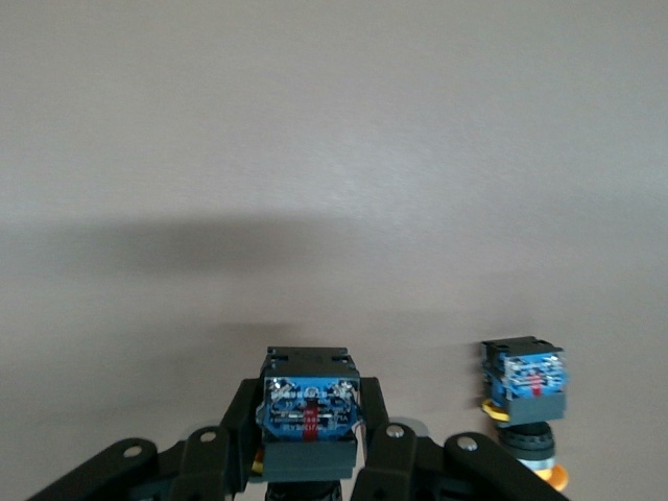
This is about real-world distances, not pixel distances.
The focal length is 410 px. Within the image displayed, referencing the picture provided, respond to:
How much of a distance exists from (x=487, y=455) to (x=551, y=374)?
13.0cm

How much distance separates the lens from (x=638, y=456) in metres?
0.25

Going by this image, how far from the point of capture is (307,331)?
22.2 cm

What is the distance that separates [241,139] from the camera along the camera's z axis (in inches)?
8.27

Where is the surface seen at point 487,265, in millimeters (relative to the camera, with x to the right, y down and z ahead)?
(86, 8, 229)

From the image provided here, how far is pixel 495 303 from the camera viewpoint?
0.23 m

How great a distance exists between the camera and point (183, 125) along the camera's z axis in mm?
206

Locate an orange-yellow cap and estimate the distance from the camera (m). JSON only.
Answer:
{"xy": [558, 478], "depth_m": 0.214}

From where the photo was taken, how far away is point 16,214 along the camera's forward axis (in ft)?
0.66

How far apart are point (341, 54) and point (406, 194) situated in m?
0.08

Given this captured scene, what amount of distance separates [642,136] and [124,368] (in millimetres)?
318

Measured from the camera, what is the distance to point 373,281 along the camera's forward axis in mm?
223

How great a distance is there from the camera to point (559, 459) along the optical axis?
0.24 m

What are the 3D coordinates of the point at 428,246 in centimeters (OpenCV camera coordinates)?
(5.1, -0.3, 22.5)

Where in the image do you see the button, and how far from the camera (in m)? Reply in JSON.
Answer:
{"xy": [310, 412], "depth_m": 0.141}

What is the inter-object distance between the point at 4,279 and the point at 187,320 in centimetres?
9.3
